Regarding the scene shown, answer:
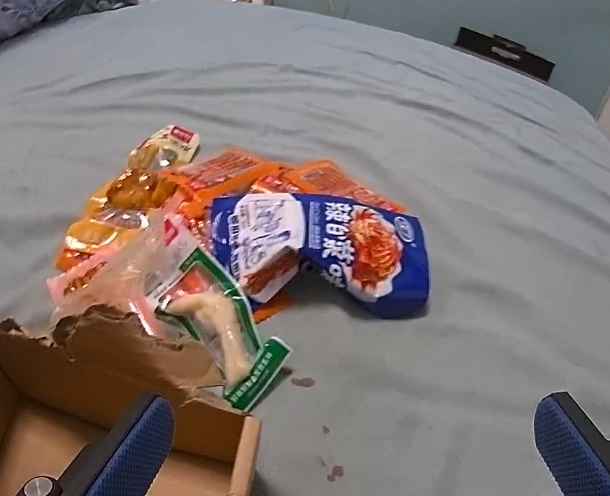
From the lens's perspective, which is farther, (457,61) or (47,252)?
(457,61)

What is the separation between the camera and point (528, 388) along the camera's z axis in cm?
23.4

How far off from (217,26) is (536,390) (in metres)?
0.714

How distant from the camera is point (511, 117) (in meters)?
0.599

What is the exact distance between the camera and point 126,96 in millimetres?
425

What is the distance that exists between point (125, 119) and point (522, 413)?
408mm

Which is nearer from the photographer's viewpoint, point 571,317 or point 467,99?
point 571,317

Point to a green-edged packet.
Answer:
(230, 328)

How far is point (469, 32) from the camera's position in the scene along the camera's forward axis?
1585 mm

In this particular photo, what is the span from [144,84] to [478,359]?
43.5 centimetres

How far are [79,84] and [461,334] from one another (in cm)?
46.7

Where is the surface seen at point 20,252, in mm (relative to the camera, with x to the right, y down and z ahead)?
(-187, 2, 245)

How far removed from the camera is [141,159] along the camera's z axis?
1.110ft

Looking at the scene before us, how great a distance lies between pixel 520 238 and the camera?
354mm

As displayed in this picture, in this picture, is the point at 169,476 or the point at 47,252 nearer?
the point at 169,476

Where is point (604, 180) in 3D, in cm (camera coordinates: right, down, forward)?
(40.8, -9.7, 49.9)

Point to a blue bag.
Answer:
(355, 245)

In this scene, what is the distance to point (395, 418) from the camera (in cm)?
21.1

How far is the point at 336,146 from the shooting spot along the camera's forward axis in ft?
1.349
